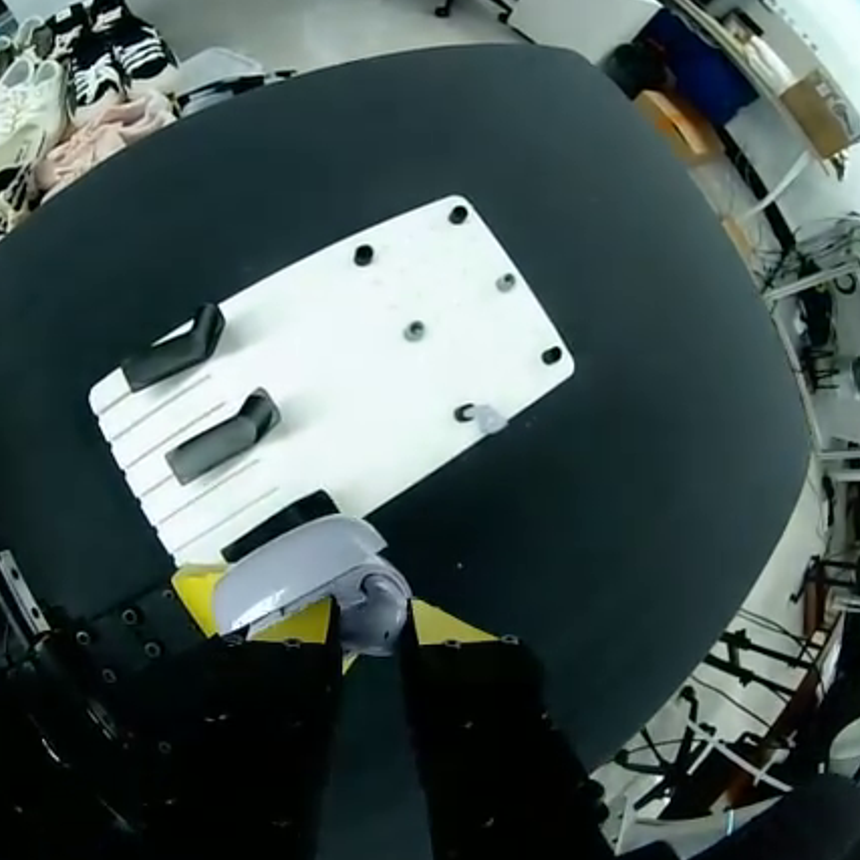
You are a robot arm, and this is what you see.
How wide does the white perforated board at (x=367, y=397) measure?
157 mm or so.
